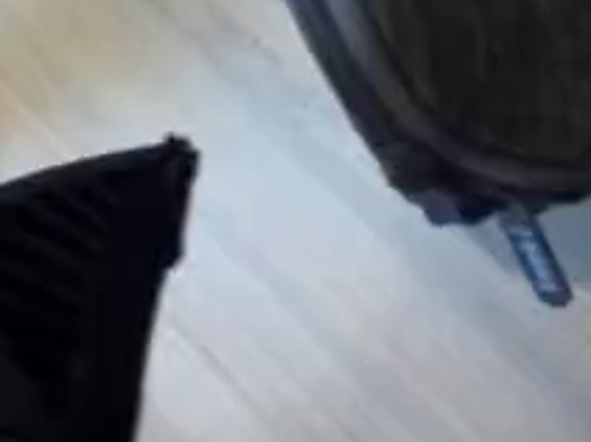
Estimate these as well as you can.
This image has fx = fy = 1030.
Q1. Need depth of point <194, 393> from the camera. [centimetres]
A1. 36.9 cm

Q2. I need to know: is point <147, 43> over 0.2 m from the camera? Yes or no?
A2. yes

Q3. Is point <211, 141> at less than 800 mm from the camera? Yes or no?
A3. yes

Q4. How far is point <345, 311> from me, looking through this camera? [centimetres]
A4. 30.7 cm

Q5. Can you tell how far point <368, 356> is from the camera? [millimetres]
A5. 307 mm

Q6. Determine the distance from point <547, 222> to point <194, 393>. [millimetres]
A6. 163 mm

